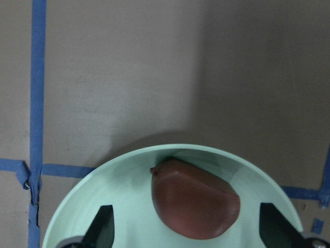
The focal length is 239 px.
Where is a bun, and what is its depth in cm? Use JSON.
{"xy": [195, 206], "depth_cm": 15.3}
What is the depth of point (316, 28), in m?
0.18
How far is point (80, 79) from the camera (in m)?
0.18
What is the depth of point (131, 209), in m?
0.19
